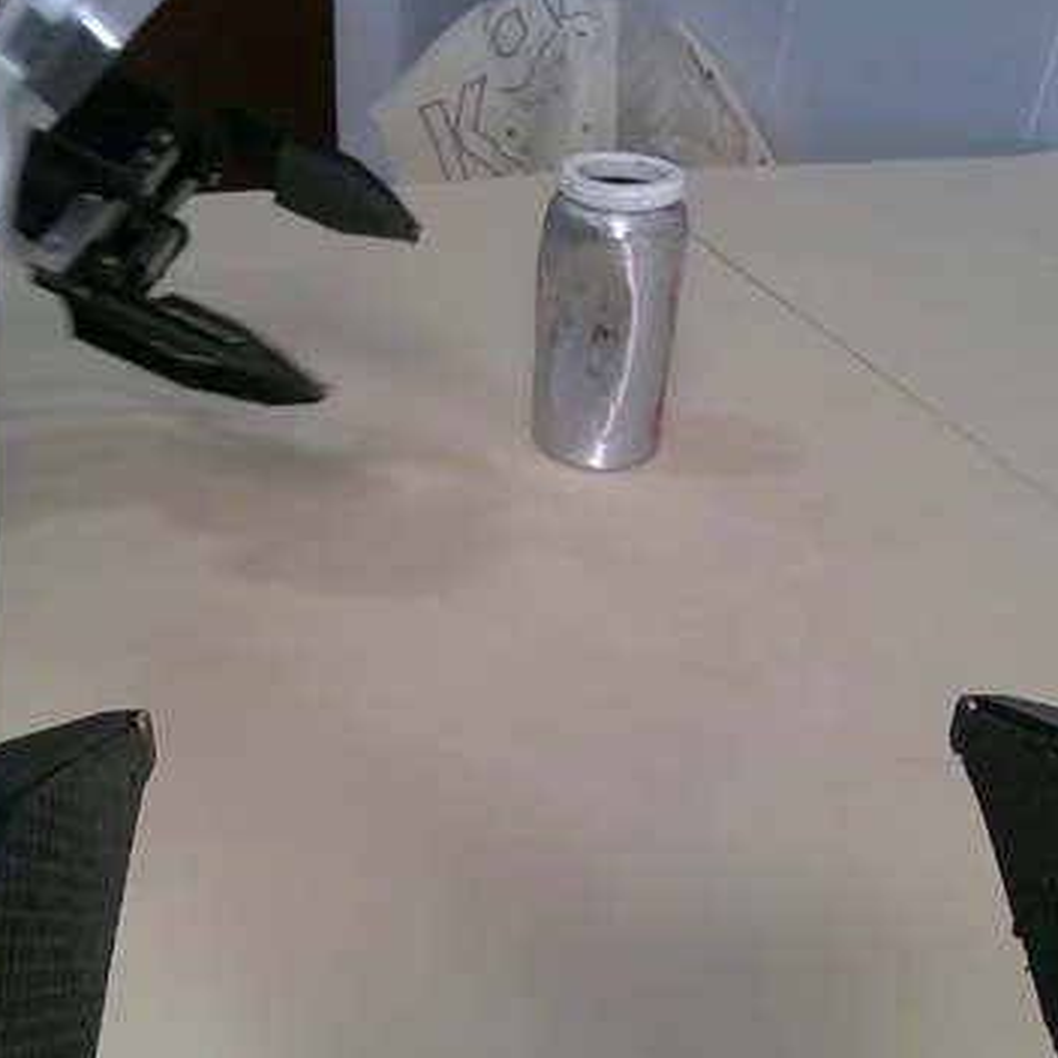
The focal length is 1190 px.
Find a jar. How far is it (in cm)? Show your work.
Pixel: (608, 314)
Edge pixels: (588, 467), (622, 153)
Apparent span = sqrt((622 - 588)^2 + (467 - 153)^2) = 316 px
Actual span ≈ 11.1 cm
Depth = focal length * actual span / apparent span = 1190 * 11.1 / 316 = 41.8 cm
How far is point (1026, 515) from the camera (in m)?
0.441
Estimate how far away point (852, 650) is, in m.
0.371
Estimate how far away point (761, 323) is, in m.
0.566
